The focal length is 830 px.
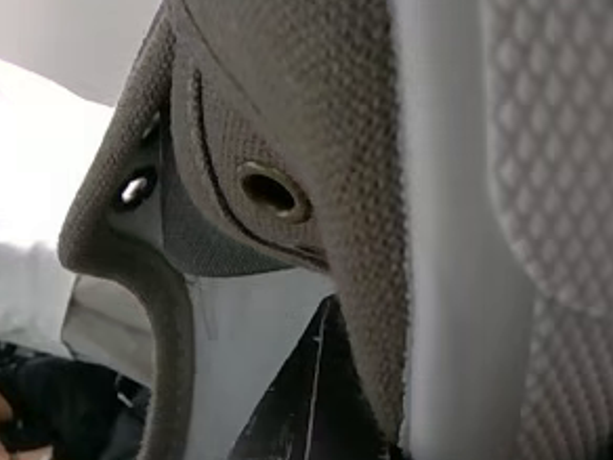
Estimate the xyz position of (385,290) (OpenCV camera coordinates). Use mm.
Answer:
(6, 5, 66)

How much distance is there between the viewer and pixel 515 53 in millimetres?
63

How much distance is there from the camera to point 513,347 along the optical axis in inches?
2.40

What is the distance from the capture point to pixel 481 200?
0.216 feet

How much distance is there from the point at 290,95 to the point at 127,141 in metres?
0.06

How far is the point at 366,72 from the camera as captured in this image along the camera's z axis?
2.76 inches

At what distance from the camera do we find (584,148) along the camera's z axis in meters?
0.07

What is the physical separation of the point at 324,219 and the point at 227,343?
2.98 inches

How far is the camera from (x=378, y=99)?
0.230ft

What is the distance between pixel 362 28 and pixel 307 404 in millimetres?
32

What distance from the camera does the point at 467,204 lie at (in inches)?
2.60

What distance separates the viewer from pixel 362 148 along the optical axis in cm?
6.9

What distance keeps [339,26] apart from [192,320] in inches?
3.27

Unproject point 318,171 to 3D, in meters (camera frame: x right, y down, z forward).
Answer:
(0.001, -0.005, 0.069)

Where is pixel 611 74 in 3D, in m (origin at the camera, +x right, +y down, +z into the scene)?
(0.024, -0.012, 0.063)

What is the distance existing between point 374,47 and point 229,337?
7.9 cm

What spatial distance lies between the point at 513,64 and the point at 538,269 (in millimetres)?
16

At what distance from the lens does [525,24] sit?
0.202 ft
